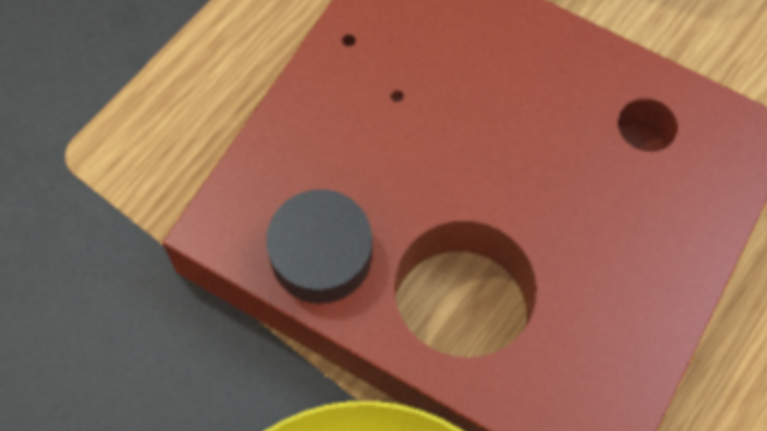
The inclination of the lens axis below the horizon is 69°.
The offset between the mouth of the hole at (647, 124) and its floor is 0.022 meters.
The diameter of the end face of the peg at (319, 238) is 0.034 meters.
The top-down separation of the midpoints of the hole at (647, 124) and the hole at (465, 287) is 0.089 meters.
